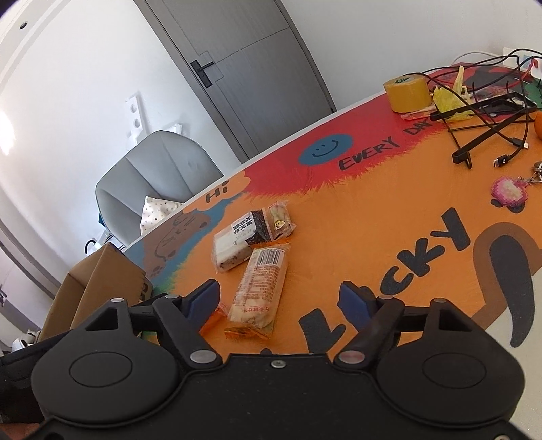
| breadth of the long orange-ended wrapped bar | 4 cm |
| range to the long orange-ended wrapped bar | 22 cm |
